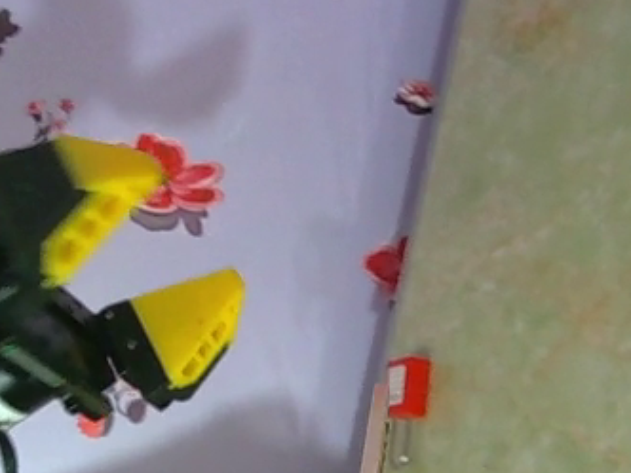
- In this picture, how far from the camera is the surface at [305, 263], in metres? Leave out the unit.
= 0.735
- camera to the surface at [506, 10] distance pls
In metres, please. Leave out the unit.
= 0.607
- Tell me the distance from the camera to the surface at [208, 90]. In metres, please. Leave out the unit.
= 0.715
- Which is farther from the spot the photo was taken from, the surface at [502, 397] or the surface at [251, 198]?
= surface at [251, 198]
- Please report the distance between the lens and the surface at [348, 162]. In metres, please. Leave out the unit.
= 0.754
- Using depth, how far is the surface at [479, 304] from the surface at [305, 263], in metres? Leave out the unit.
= 0.245
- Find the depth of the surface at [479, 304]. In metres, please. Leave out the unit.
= 0.527
